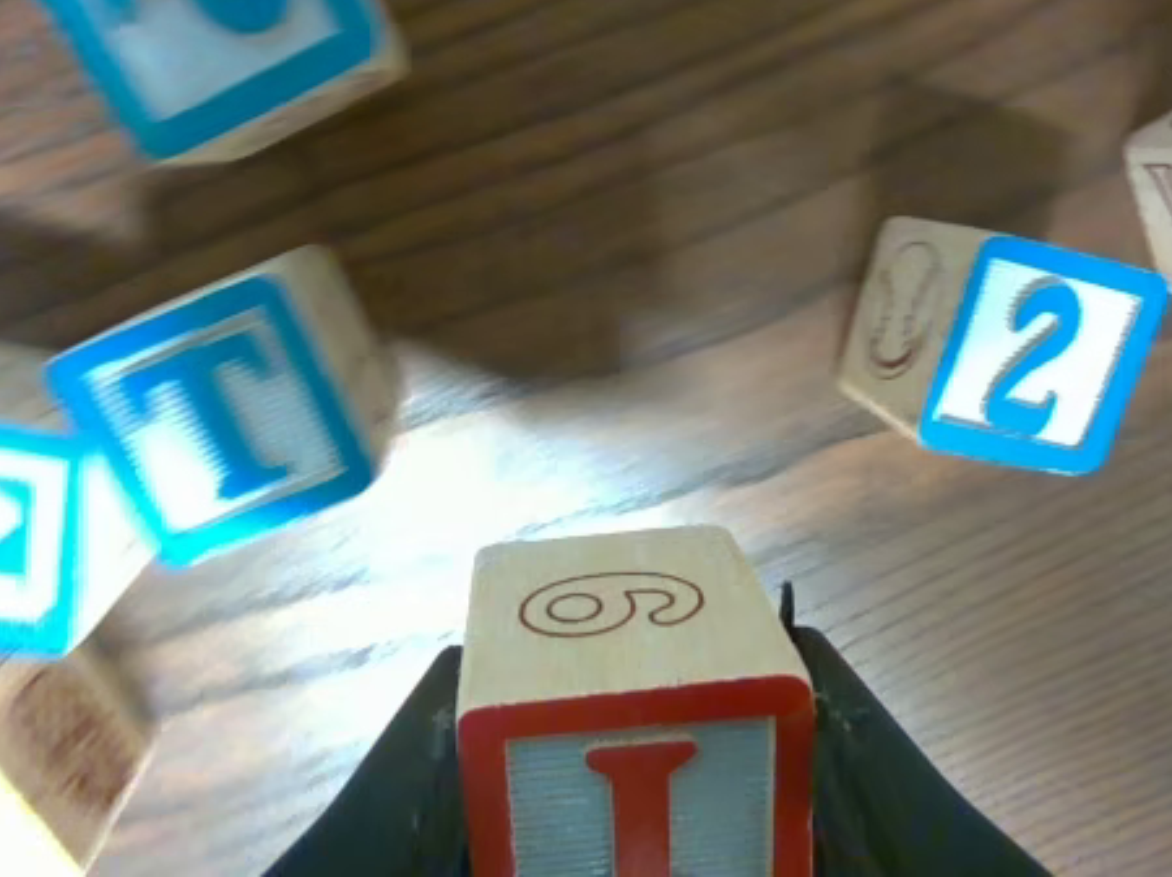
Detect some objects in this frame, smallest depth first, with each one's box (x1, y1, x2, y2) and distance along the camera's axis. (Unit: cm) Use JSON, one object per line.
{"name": "plain wooden block", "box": [458, 528, 813, 877], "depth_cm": 7.1}
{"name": "plain wooden block", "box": [49, 247, 398, 565], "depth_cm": 10.1}
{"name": "plain wooden block", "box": [839, 219, 1167, 474], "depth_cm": 11.2}

